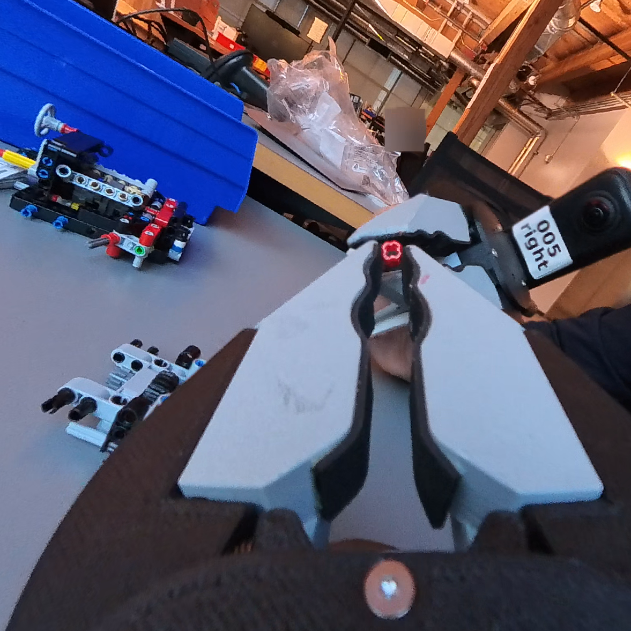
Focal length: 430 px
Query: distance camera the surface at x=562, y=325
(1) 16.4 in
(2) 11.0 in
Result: 1
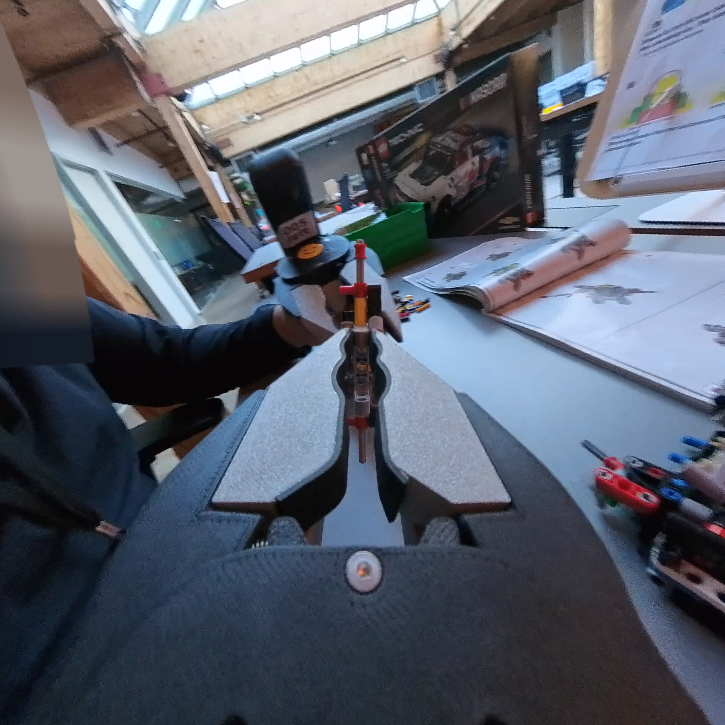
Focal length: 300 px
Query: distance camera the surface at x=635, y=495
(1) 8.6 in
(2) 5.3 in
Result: 2
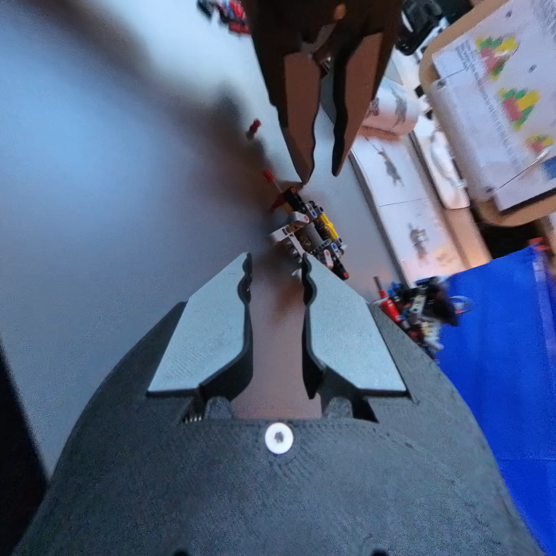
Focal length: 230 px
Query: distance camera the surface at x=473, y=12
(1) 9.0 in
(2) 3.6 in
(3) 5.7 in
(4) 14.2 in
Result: 4
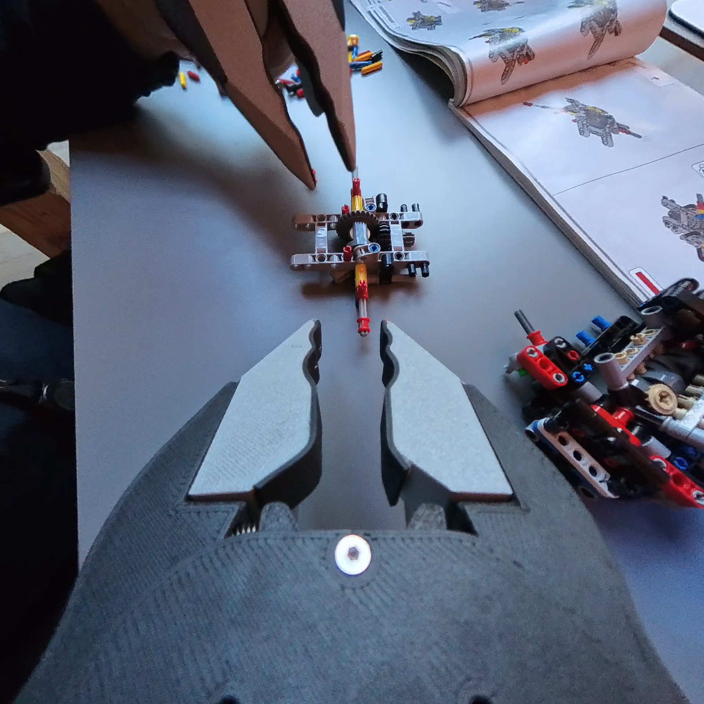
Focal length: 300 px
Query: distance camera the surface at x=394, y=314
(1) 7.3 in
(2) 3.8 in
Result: 1
